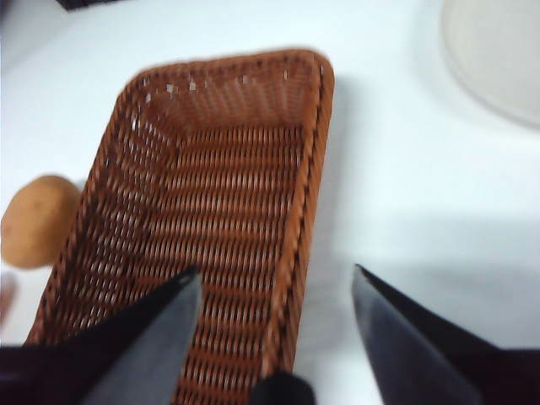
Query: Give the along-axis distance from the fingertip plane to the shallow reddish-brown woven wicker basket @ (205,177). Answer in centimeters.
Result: Looks like 22.7 centimeters.
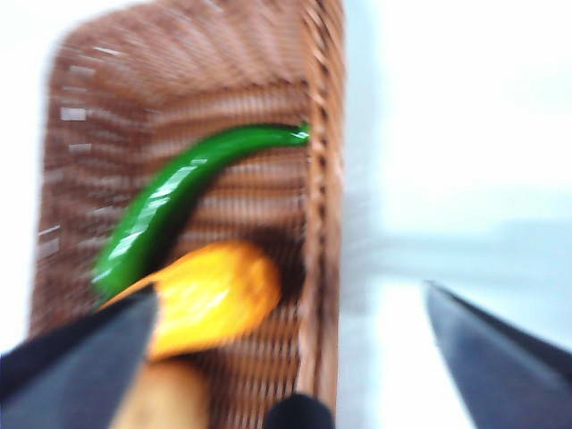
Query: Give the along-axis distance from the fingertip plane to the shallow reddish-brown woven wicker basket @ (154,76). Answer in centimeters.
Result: Looks like 16.9 centimeters.
